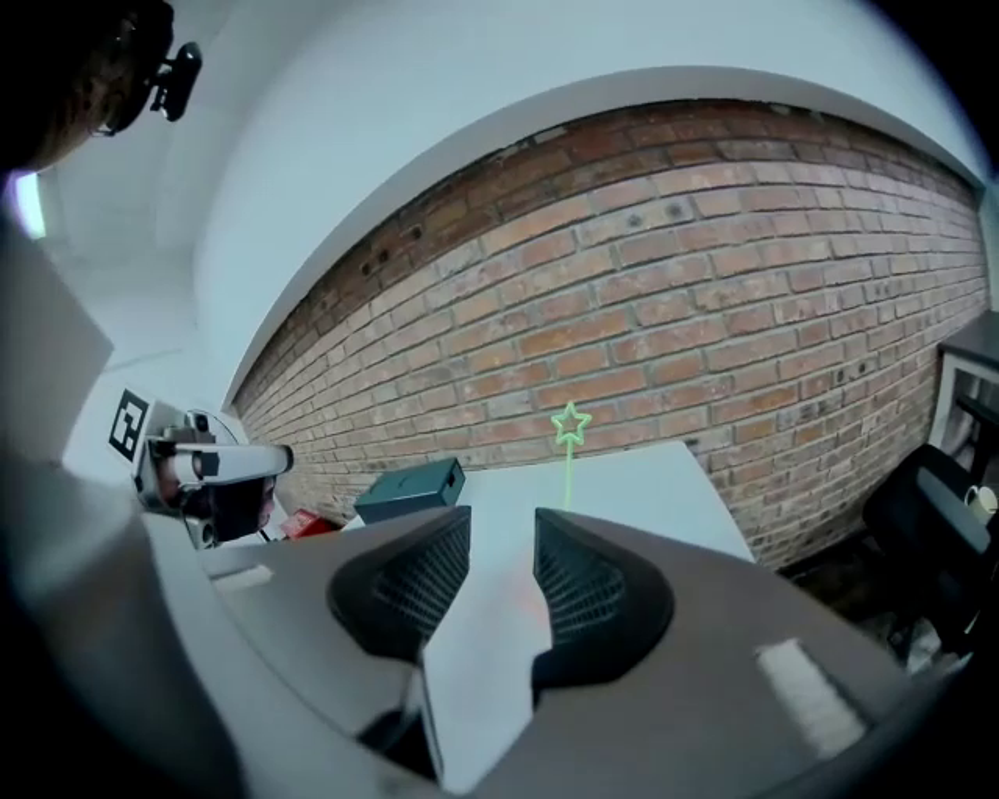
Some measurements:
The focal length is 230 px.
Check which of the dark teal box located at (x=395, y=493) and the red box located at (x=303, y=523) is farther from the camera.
The red box.
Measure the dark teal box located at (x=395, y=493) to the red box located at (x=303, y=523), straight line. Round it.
Approx. 110 centimeters.
